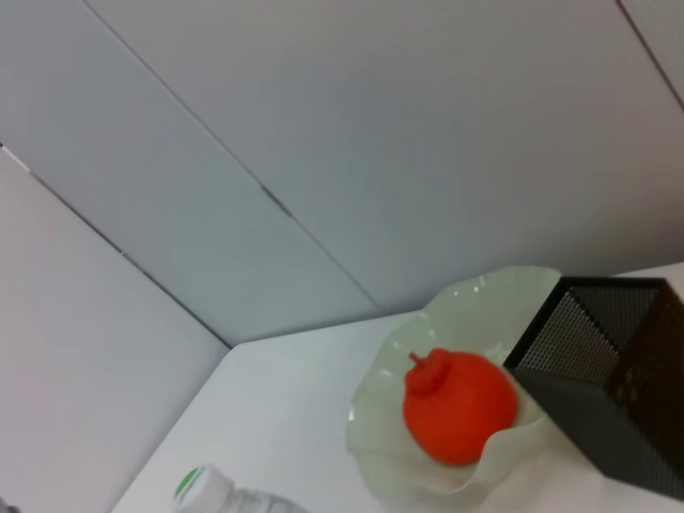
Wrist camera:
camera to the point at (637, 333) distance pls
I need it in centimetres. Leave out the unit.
32.1

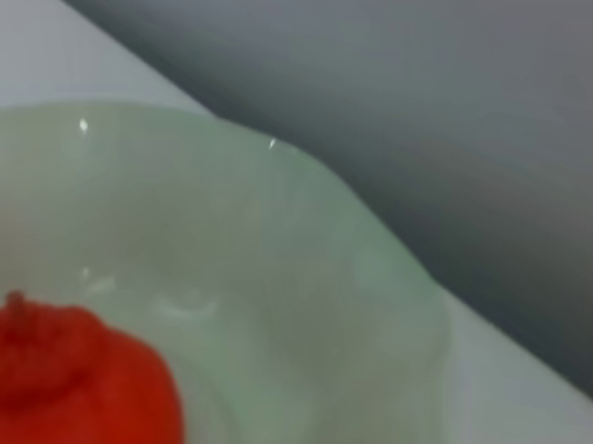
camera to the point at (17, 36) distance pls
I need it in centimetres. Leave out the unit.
49.7

